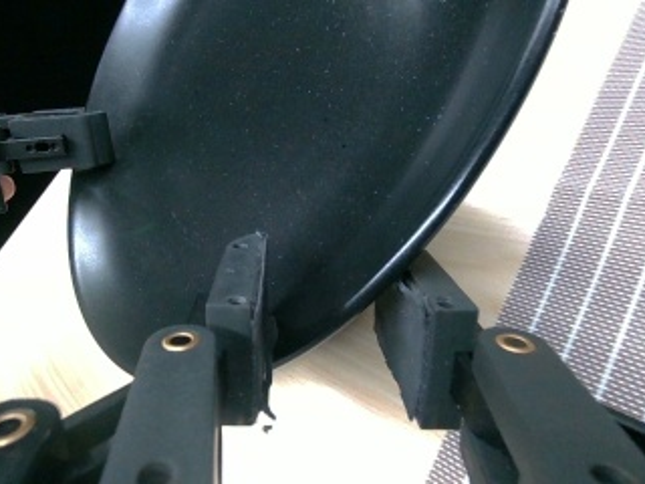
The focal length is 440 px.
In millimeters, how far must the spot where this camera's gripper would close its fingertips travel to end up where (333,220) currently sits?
16

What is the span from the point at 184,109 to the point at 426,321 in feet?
0.533

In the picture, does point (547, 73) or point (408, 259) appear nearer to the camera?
point (408, 259)

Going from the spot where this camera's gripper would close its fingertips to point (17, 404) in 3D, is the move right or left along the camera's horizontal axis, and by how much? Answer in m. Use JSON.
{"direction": "left", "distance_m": 0.040}

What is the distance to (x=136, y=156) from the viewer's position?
20.2cm

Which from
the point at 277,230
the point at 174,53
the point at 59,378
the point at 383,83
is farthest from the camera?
the point at 59,378

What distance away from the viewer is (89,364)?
28.7 cm

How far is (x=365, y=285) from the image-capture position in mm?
83

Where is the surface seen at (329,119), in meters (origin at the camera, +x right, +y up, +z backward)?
(0.002, 0.039, -0.142)

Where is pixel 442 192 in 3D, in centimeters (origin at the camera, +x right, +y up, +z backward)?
(2.0, 0.8, -7.7)

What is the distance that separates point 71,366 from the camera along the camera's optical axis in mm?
295

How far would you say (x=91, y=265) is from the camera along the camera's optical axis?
191mm

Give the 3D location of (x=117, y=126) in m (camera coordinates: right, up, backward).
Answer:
(-0.102, 0.058, -0.211)

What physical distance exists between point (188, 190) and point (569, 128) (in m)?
0.170

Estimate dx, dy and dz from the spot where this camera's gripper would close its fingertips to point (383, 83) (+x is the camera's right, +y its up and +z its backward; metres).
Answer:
(0.017, 0.049, -0.007)

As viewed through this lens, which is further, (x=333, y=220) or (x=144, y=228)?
(x=144, y=228)

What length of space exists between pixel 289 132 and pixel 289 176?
1.9 centimetres

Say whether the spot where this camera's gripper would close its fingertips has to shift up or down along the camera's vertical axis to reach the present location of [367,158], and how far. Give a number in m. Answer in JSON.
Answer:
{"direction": "up", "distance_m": 0.029}

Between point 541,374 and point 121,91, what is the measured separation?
22.0cm

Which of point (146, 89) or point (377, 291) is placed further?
point (146, 89)

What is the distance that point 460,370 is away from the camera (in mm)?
74

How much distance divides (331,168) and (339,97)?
2.4 centimetres

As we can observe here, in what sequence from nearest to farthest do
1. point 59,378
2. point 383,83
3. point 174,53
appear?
point 383,83 → point 174,53 → point 59,378

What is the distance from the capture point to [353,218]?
11.2 centimetres

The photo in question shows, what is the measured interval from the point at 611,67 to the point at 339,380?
0.188 meters

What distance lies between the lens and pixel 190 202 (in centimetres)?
17.7

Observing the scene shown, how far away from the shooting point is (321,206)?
0.429 feet
